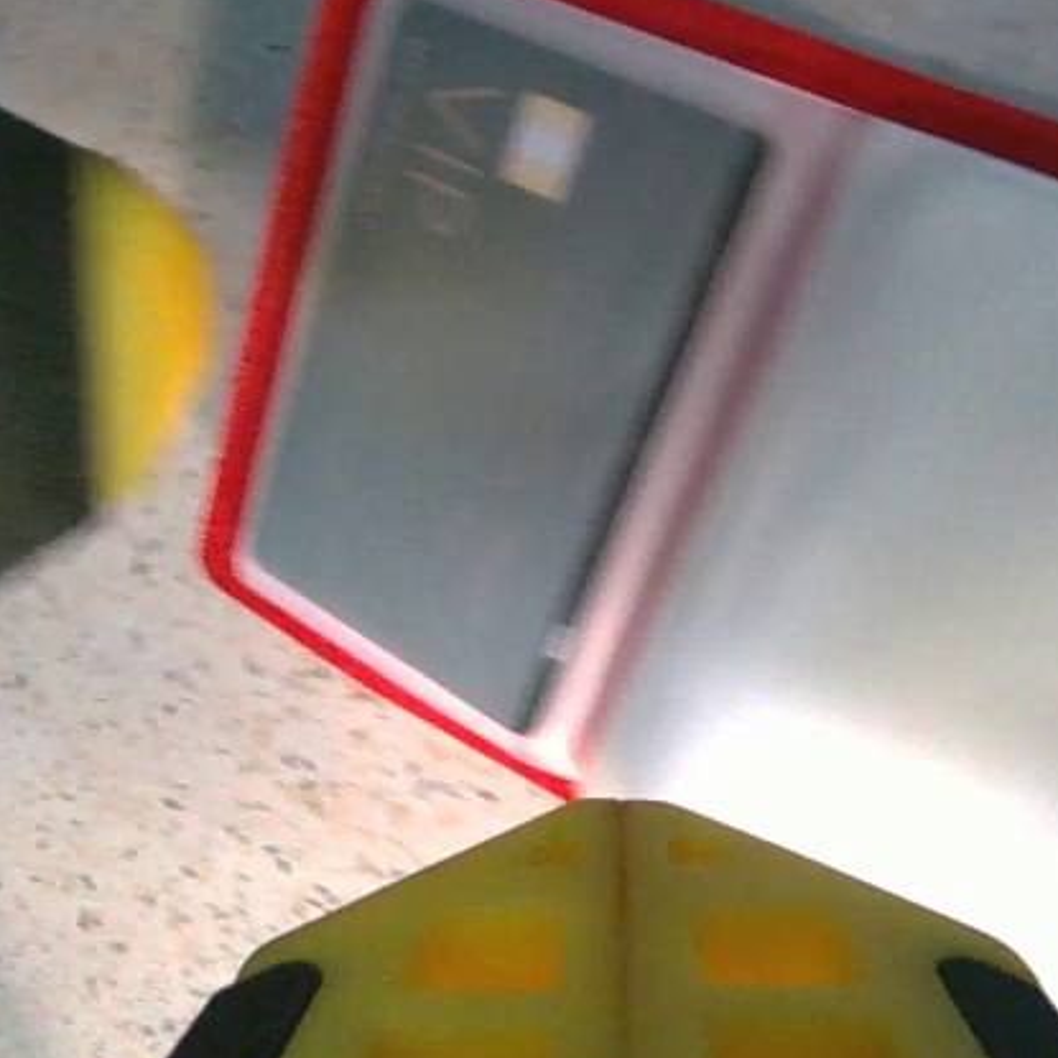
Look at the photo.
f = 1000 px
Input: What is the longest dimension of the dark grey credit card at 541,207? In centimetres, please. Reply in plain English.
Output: around 8.5cm
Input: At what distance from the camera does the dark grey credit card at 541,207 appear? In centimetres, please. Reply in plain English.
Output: Its depth is about 12.4cm.
